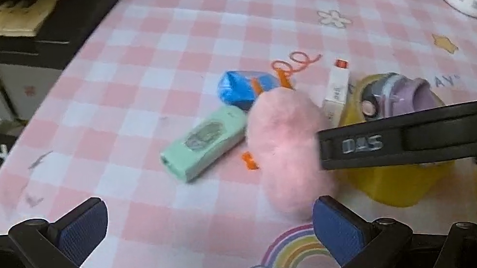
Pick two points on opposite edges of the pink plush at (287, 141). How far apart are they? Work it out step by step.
Physical size ~ 7.8 cm
Edges: (280, 87), (298, 217)
Size in pixels = sqrt((298 - 280)**2 + (217 - 87)**2) = 131 px
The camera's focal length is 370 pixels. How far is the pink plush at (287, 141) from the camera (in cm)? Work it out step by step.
Distance from the camera = focal length * physical size / size in pixels = 370 * 7.8 / 131 = 22.0 cm
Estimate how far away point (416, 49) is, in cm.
35.5
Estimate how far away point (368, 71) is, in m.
0.324
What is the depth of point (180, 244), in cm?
21.0
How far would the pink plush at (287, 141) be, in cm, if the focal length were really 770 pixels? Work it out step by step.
Distance from the camera = focal length * physical size / size in pixels = 770 * 7.8 / 131 = 45.8 cm
